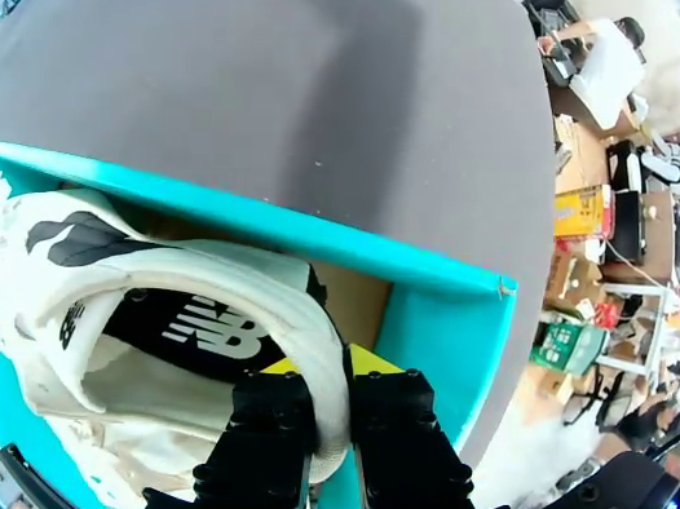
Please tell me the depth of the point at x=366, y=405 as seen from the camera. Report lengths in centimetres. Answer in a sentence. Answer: The z-distance from the camera to the point at x=366, y=405 is 7.6 centimetres.
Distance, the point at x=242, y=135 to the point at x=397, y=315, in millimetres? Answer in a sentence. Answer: The actual distance between the point at x=242, y=135 and the point at x=397, y=315 is close to 202 millimetres.
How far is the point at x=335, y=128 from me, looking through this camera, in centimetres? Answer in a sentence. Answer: Seen from the camera, the point at x=335, y=128 lies at a depth of 22.9 centimetres.
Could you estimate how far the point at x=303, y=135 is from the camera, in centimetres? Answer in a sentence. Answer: From the viewpoint of this photo, the point at x=303, y=135 is 22.4 centimetres away.
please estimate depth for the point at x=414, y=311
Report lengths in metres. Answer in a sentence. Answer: Measured from the camera, the point at x=414, y=311 is 0.187 metres away.
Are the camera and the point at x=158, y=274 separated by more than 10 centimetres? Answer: no
